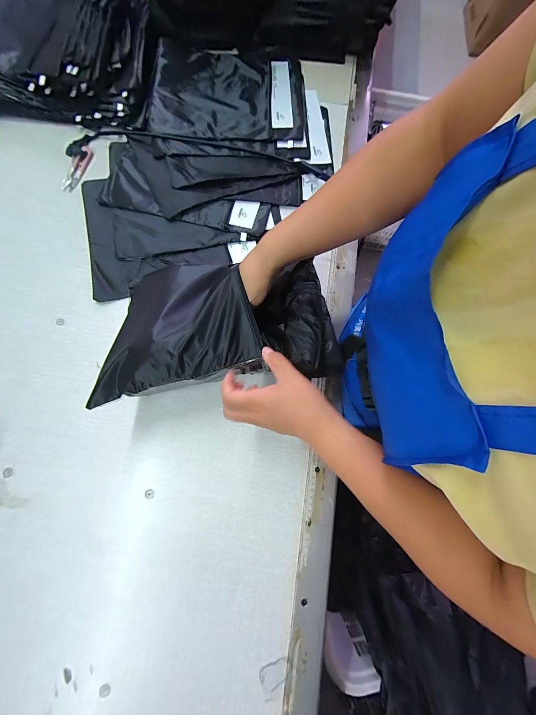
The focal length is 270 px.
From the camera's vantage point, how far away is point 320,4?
0.587 m

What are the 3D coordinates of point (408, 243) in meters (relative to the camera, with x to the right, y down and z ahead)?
(0.106, -0.086, 0.202)

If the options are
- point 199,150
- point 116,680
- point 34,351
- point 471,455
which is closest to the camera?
point 471,455

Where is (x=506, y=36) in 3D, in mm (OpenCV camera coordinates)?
(179, -241, 201)

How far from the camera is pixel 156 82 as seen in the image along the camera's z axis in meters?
0.562

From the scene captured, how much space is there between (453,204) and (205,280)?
305mm

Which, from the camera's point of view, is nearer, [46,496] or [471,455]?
[471,455]

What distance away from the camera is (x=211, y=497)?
16.54 inches

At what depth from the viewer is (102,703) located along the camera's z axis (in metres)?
0.360

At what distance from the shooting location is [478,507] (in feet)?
0.505

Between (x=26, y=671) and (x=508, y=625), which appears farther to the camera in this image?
(x=26, y=671)

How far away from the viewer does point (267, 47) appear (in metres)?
0.623

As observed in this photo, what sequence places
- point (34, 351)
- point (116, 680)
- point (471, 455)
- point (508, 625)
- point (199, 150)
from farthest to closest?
point (199, 150) → point (34, 351) → point (116, 680) → point (508, 625) → point (471, 455)

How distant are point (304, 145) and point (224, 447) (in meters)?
0.625

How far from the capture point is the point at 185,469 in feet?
1.399

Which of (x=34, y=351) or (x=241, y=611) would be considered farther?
(x=34, y=351)

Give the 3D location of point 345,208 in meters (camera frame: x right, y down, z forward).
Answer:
(0.086, -0.164, 0.297)

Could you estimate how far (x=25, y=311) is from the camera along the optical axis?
476mm

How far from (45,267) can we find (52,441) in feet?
1.029

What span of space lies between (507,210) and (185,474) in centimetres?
46.5

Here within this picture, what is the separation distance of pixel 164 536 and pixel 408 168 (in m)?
0.562

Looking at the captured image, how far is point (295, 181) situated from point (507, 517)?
608 millimetres

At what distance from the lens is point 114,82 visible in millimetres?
520
